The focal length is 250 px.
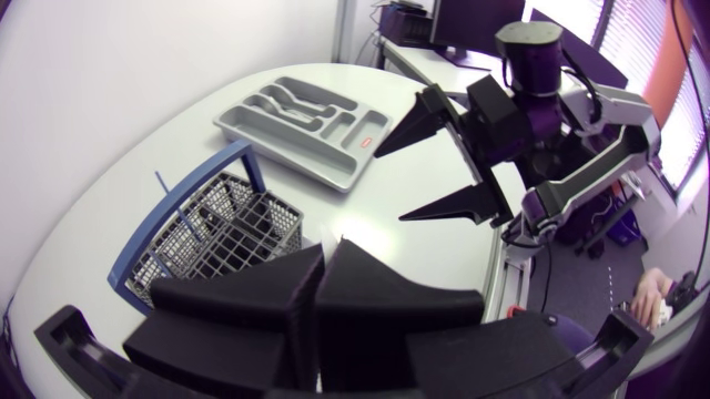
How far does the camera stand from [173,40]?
49.2 centimetres

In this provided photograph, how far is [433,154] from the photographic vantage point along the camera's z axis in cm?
60.4

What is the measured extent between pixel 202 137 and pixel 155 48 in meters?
0.30

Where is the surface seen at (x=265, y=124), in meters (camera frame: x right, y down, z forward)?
(-0.186, -0.133, 0.564)

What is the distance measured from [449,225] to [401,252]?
4.98 inches

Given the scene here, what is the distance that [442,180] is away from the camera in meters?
0.55

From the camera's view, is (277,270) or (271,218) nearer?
(277,270)

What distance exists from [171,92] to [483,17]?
144.3 cm

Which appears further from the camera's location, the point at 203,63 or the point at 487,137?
the point at 203,63

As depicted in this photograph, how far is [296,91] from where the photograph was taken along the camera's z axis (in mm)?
701

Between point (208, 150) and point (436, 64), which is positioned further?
point (436, 64)

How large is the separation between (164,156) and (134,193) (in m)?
0.12

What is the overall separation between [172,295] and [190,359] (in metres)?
0.01

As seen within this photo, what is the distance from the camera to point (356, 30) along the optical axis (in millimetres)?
1239

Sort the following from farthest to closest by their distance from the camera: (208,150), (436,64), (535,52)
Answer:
(436,64) > (208,150) > (535,52)

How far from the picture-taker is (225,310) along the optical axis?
3.6 cm

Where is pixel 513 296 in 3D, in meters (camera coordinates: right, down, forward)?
(0.289, 0.199, 0.328)

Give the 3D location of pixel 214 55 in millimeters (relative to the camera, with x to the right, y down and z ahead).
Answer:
(-416, -401, 657)

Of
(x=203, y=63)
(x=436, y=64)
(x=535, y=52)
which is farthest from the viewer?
(x=436, y=64)

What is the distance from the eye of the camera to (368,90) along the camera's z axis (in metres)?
0.79

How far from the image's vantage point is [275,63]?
937mm

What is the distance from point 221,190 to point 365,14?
1.37 m

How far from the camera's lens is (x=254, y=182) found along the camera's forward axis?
0.30m
